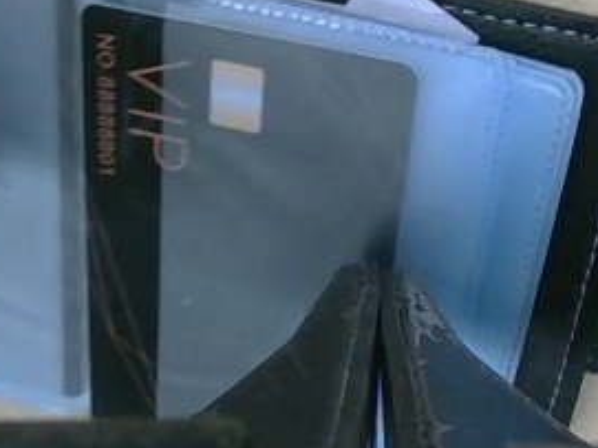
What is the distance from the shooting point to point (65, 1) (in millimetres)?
154

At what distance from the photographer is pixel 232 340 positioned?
171 mm

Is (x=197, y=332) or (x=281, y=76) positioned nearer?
(x=281, y=76)

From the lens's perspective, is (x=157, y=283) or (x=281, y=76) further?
(x=157, y=283)

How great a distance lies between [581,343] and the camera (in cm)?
15.4

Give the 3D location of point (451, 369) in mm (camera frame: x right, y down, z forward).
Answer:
(16, 15, 98)

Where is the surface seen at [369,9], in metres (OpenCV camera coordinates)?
(0.011, -0.032, 0.140)

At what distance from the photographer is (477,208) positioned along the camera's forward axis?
0.473 ft

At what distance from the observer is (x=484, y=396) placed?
9.1 centimetres

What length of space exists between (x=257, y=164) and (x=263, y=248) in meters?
0.015

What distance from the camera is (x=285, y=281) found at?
0.531ft

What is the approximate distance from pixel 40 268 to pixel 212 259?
37 millimetres

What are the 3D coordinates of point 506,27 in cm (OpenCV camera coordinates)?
(3.0, -2.9, 13.6)

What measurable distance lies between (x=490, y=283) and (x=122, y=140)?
64 millimetres

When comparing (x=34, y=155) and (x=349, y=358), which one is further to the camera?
(x=34, y=155)

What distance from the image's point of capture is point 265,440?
8.1 cm

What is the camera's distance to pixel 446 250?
0.150 m

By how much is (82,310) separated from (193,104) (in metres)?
0.053

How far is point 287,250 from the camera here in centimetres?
15.9

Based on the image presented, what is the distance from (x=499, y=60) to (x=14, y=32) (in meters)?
0.080

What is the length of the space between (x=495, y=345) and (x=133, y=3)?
7.8 centimetres

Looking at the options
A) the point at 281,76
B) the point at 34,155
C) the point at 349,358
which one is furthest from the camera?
the point at 34,155

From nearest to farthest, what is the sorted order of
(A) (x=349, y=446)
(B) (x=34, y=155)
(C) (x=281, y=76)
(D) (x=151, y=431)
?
1. (D) (x=151, y=431)
2. (A) (x=349, y=446)
3. (C) (x=281, y=76)
4. (B) (x=34, y=155)
